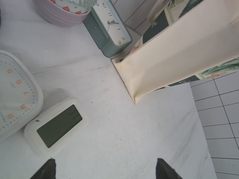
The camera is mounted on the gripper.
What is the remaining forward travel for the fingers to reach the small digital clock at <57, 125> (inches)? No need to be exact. 3in
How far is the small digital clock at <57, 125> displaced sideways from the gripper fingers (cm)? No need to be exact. 7cm left
